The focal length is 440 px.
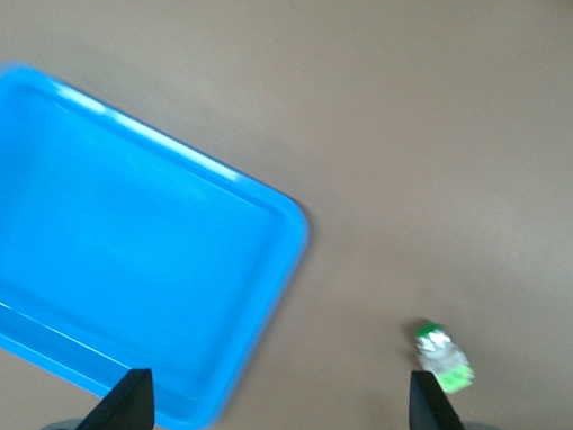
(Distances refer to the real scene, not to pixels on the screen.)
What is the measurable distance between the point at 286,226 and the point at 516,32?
28.4 cm

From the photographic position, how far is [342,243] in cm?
43.5

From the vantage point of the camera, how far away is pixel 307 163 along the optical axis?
1.417 feet

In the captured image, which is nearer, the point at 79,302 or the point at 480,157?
the point at 480,157

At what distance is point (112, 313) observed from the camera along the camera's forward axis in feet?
1.50

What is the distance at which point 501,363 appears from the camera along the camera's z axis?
16.99 inches

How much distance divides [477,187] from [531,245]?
3.18 inches

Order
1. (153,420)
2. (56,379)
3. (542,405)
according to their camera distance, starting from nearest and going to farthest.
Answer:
(153,420), (542,405), (56,379)

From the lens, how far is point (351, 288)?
1.436 ft

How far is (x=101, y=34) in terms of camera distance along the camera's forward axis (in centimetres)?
43.9

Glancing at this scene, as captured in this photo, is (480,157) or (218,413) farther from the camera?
(218,413)

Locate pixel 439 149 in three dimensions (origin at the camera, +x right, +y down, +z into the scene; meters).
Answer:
(0.149, -0.064, 0.421)

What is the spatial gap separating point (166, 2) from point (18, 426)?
468 mm

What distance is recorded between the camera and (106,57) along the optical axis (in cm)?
44.0

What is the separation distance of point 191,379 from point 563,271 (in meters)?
0.40

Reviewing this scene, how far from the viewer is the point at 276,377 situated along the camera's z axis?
0.45 m

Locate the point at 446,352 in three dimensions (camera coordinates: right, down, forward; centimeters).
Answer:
(15.4, 13.3, 40.7)

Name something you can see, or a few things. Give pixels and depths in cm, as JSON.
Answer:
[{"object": "blue tray", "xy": [114, 259], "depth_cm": 45.4}, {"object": "counter", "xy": [484, 124], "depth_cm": 41.5}]
